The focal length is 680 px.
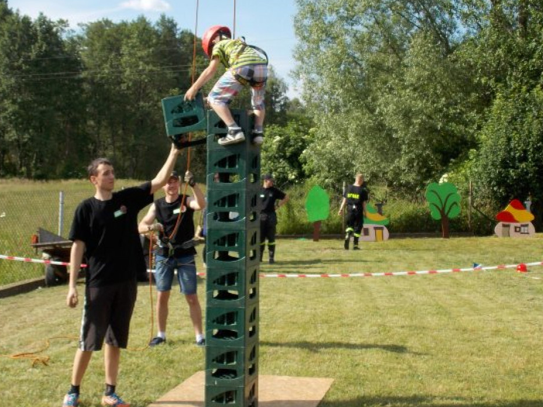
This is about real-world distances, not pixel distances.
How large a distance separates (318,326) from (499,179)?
1687cm

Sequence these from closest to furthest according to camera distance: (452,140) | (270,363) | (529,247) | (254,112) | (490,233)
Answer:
(254,112) < (270,363) < (529,247) < (490,233) < (452,140)

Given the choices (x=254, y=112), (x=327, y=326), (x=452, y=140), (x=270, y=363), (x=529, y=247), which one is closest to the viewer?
(x=254, y=112)

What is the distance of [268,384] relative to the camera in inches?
236

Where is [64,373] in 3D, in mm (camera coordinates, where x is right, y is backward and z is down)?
(-1950, -6390, 1598)

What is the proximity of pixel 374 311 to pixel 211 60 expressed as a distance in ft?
16.7

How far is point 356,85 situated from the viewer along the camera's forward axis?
28.8 metres

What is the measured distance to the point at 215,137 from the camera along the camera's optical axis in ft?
16.5

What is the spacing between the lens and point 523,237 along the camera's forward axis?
69.0 ft

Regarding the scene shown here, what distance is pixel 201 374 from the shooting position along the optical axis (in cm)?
631

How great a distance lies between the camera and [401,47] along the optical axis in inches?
1129

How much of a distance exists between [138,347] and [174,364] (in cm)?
83

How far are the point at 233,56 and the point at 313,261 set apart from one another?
34.8 feet

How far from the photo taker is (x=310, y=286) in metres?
11.4

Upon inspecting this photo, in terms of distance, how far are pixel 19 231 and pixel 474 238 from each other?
13257 mm

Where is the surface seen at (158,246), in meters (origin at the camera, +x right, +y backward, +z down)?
(-1.25, -7.50, 0.48)

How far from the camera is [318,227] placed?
2056cm

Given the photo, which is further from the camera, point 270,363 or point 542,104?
point 542,104

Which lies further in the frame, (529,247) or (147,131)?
(147,131)

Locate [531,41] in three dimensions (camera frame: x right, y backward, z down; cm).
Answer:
(1002, -2611, -624)

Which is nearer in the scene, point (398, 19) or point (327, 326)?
point (327, 326)

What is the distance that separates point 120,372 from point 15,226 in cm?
1077

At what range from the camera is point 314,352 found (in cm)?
705
